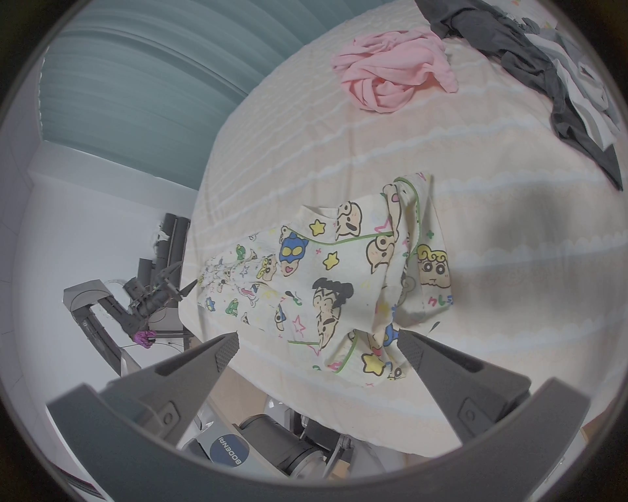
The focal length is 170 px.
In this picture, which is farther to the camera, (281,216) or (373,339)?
(281,216)

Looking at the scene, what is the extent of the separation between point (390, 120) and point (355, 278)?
23.5cm

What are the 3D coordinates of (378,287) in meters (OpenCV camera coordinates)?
(0.055, 0.030, 0.137)

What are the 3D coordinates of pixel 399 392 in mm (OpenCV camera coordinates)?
(92, 149, 135)

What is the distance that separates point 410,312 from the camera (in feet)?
0.496

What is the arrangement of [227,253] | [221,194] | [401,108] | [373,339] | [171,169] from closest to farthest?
[373,339] → [401,108] → [227,253] → [221,194] → [171,169]

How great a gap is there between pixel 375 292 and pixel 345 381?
132 mm

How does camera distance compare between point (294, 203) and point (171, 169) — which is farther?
point (171, 169)

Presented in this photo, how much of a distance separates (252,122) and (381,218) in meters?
0.747

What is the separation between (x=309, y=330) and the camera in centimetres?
19.4

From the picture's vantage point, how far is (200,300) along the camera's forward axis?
17.80 inches

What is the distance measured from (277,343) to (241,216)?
1.059 ft

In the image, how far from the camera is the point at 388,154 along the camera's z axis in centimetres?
19.4

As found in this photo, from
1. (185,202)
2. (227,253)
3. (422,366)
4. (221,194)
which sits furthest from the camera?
(185,202)

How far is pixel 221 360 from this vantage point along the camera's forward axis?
6.9cm

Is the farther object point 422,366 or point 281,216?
point 281,216

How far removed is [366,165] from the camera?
0.212m

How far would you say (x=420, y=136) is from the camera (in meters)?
0.168

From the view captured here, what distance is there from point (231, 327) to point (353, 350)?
33.8 centimetres

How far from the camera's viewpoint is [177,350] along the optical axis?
1.771 metres

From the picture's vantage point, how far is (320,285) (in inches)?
6.93

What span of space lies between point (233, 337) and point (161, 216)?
2.625 meters

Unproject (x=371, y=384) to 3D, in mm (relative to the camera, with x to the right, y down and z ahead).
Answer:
(49, 114, 118)
